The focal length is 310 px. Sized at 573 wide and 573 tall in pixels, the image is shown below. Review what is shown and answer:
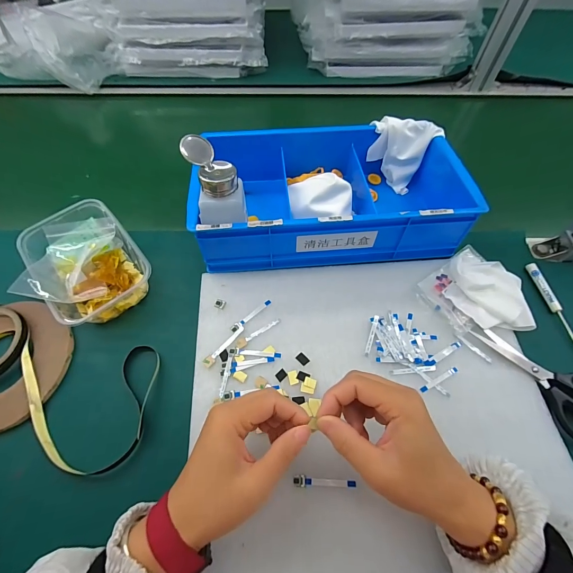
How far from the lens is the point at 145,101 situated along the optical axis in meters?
0.701

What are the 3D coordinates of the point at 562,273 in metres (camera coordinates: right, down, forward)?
(0.393, -0.018, 0.435)

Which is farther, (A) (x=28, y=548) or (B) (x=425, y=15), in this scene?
(B) (x=425, y=15)

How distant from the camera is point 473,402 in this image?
327 millimetres

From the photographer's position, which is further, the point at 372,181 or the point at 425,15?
the point at 425,15

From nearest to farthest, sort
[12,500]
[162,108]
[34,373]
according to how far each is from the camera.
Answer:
[12,500] → [34,373] → [162,108]

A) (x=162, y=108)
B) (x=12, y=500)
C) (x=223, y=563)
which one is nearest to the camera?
(x=223, y=563)

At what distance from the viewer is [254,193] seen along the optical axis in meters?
0.504

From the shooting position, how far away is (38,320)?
1.255 feet

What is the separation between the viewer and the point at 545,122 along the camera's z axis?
0.564m

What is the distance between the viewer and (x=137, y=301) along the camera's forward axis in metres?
0.396

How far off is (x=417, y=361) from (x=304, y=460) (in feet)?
0.536

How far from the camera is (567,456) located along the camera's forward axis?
0.299 metres

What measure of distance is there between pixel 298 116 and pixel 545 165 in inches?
20.63

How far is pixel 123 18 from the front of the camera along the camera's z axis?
0.592m

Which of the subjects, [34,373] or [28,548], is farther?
[34,373]

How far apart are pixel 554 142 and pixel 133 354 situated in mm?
774

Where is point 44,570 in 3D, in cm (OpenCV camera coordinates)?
(-17.7, 20.8, 22.4)

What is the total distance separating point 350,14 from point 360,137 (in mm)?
328

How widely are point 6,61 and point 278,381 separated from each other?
2.900ft

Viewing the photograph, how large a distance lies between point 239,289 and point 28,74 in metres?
0.724

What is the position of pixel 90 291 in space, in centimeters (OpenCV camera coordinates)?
(-24.5, 0.6, 38.1)

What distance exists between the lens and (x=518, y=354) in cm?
35.2
